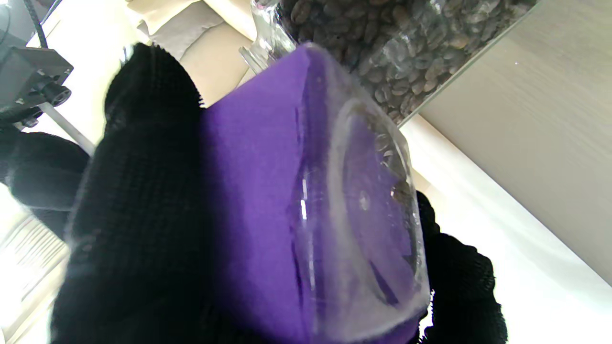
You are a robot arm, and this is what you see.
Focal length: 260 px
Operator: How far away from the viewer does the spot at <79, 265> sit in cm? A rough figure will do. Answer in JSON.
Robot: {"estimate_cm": 5}
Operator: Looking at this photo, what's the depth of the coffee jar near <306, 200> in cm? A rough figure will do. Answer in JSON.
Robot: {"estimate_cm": 5}
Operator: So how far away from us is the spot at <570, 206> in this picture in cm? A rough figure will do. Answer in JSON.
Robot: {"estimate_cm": 27}
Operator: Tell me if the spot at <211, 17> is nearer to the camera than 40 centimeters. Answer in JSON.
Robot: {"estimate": false}
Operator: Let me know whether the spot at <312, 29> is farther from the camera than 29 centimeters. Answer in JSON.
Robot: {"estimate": false}
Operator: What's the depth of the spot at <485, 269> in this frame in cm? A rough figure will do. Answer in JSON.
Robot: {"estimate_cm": 10}
